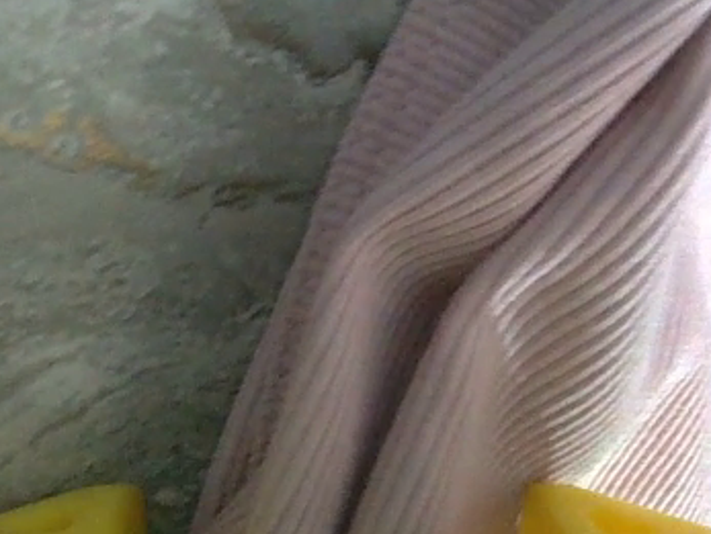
The distance between the lens and pixel 91,215 is 79 millimeters.
Going straight from pixel 134,140 to pixel 519,350 covers 46 millimeters.
In this image, the depth of pixel 228,334 is roughly 95 millimeters.
Pixel 91,215 and pixel 228,334 sit about 23 millimeters from each other.
The distance from the camera to pixel 548,29 is 76 millimeters.
The distance from the camera to pixel 5,381 is 79 millimeters.
